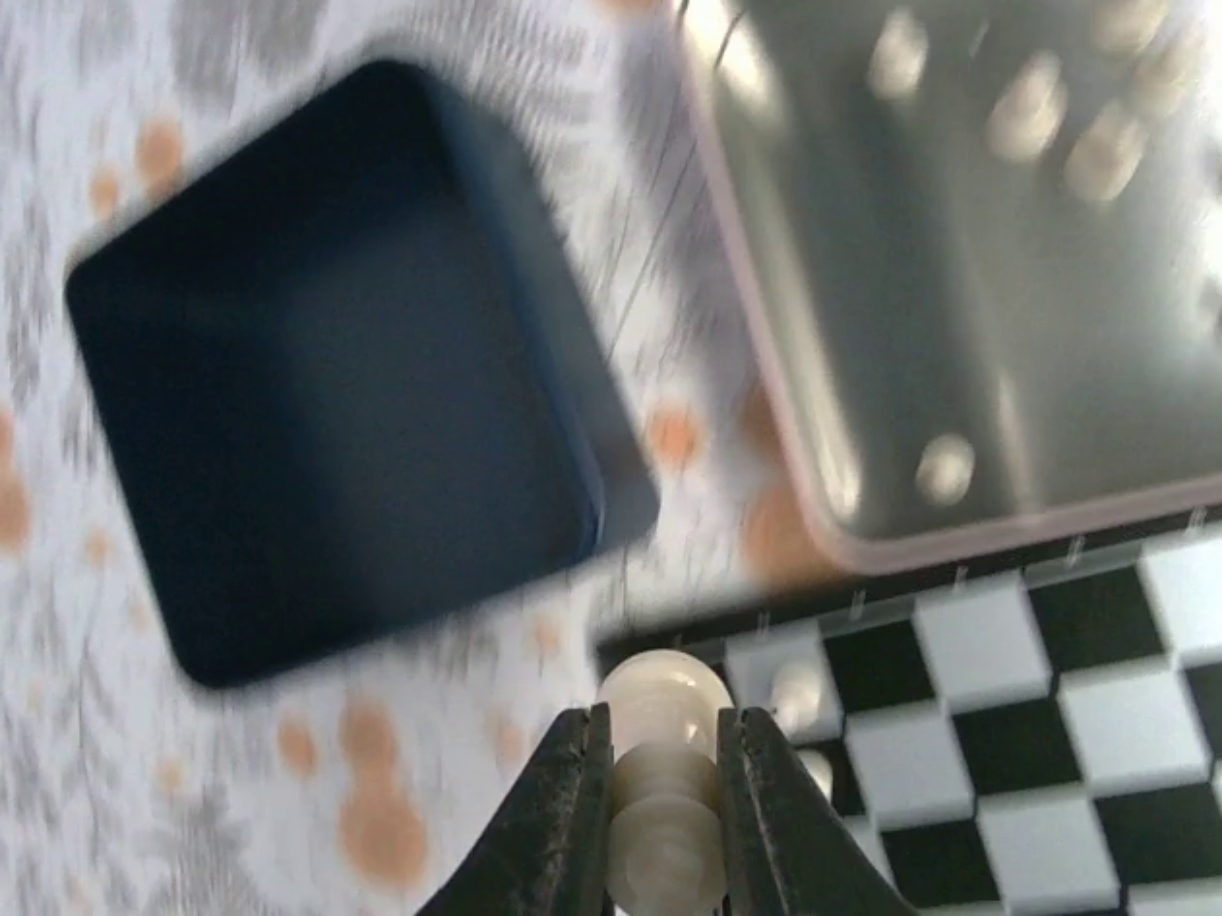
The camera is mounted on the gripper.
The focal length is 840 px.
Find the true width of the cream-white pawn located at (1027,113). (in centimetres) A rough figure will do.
My estimate is 2 centimetres.

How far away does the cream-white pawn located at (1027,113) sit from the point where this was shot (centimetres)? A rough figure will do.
Estimated at 25 centimetres.

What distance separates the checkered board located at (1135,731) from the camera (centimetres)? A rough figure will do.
It's roughly 24 centimetres from the lens.

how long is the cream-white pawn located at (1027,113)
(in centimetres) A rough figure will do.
It's about 3 centimetres long.

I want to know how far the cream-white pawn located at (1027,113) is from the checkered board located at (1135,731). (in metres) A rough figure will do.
Estimated: 0.18 metres.

